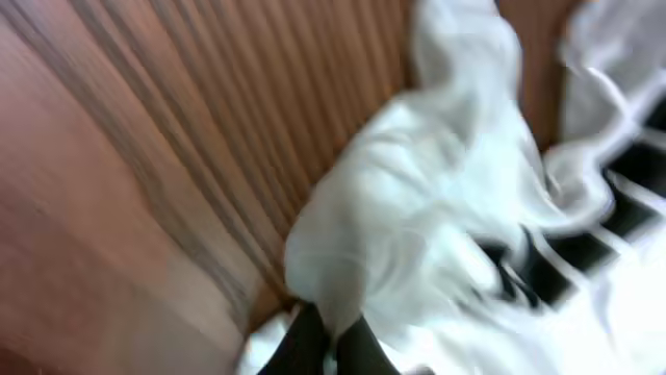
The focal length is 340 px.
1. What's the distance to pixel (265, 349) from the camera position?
Roughly 18.9 cm.
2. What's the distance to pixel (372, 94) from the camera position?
Roughly 13.7 cm.
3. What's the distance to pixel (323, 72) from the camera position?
Roughly 12.7 cm.
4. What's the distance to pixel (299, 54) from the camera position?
Roughly 12.2 cm.
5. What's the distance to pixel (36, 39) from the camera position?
Roughly 9.9 cm.
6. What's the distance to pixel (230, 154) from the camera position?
Roughly 13.3 cm.
